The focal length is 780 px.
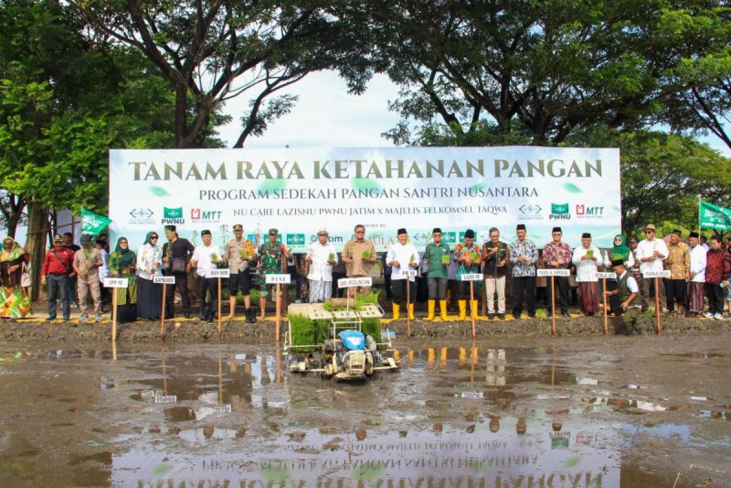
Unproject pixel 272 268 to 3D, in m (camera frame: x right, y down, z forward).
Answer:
(-1.85, 0.49, 15.55)

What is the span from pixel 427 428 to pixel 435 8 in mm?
14785

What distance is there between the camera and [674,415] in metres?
8.53

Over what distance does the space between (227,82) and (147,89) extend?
2.06 meters

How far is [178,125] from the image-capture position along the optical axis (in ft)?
69.2

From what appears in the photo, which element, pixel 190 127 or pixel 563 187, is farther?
pixel 190 127

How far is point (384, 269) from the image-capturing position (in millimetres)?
18625

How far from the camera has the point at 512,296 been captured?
54.3ft

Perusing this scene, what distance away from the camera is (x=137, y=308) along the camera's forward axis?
16.2 meters

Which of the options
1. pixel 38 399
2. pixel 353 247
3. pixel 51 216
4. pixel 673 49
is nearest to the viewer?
pixel 38 399

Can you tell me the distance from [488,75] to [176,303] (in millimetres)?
10497

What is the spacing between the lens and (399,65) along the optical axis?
23.4 meters

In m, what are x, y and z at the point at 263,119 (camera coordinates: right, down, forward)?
(-3.44, -4.20, 26.36)

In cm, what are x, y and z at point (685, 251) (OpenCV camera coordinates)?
(688, 15, 1683)

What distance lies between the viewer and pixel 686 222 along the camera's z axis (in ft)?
98.5

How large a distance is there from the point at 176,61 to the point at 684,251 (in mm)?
13969

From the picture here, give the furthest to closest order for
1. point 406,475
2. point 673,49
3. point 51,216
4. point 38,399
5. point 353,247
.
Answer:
1. point 51,216
2. point 673,49
3. point 353,247
4. point 38,399
5. point 406,475

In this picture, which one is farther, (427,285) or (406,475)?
(427,285)

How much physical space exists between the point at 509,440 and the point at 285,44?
52.9ft

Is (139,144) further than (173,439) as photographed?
Yes

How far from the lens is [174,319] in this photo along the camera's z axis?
16.0 metres

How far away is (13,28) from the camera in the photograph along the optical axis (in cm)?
1877

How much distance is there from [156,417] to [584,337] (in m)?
9.11
